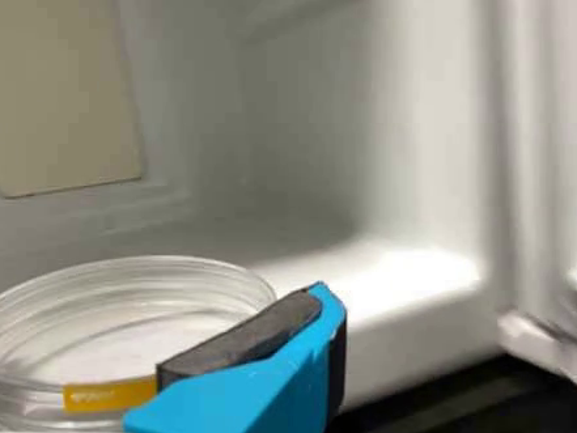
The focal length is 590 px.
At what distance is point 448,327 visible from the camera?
23.4cm

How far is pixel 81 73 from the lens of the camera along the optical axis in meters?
0.415

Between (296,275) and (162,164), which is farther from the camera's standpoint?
(162,164)

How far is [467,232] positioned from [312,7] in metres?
0.160

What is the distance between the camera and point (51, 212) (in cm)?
42.2

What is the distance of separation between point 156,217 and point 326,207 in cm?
14.9

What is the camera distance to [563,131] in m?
0.193

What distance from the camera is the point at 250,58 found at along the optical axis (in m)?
0.422

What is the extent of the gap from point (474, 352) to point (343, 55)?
159mm

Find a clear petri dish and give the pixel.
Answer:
(106,327)

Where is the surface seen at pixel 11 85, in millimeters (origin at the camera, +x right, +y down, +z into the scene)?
(-183, -86, 401)

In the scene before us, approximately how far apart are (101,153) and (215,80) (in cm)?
9.9

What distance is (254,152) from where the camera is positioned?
0.452 meters

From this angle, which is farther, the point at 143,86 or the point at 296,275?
the point at 143,86

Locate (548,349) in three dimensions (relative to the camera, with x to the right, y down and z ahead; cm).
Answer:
(10.1, 5.2, 22.5)

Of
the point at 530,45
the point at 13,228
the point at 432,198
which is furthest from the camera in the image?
the point at 13,228

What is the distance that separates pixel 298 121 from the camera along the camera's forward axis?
37.3 centimetres

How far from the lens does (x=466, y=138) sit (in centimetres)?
22.7
